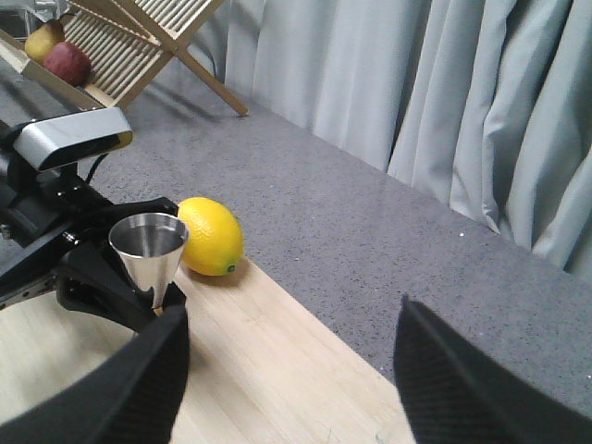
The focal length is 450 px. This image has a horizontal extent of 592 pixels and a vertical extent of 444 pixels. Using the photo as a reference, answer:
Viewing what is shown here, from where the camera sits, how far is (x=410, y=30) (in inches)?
25.78

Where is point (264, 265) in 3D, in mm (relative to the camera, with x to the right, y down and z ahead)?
(-38, 58, 493)

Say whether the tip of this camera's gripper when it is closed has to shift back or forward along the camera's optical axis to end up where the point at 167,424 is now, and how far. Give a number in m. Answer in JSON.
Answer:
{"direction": "back", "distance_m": 0.023}

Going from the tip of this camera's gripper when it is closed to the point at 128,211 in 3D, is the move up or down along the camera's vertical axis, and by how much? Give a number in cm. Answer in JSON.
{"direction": "up", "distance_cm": 3.2}

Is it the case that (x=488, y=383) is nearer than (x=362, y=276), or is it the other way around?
(x=488, y=383)

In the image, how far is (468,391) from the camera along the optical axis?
75mm

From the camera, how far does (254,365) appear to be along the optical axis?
354 millimetres

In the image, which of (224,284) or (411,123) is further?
(411,123)

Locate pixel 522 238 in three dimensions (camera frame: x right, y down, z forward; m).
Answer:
(0.285, 0.033, 0.584)

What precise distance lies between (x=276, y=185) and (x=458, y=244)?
0.860 ft

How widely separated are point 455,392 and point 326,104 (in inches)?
30.56

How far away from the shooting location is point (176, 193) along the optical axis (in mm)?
606

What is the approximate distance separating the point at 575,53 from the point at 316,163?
0.382 metres

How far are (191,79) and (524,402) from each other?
1089 millimetres

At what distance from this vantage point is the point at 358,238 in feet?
1.845

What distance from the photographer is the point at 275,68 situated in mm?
883

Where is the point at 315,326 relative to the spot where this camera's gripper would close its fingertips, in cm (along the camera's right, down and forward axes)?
(1.4, 6.8, 28.0)

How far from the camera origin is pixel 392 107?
70.3 cm

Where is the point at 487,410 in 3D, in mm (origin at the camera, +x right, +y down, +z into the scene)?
(28, 30, 69)

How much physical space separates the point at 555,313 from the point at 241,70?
29.50 inches

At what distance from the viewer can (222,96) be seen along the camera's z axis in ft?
2.731

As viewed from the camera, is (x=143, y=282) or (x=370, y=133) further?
(x=370, y=133)

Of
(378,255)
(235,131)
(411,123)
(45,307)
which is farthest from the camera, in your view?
(235,131)

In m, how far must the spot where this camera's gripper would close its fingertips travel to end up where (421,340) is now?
0.033

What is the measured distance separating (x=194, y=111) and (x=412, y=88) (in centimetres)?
41.8

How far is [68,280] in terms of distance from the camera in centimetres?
30.2

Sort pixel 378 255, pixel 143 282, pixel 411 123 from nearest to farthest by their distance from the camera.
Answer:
pixel 143 282
pixel 378 255
pixel 411 123
